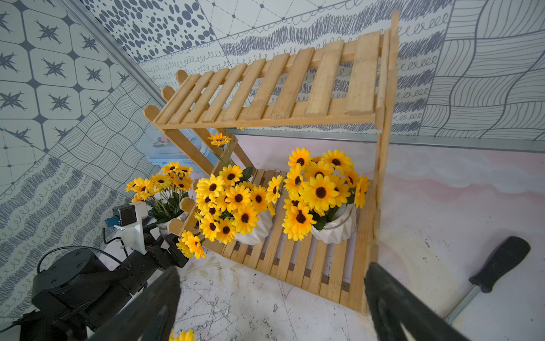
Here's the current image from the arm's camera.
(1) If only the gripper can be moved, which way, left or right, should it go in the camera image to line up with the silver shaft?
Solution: right
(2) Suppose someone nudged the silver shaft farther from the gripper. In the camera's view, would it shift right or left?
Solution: right
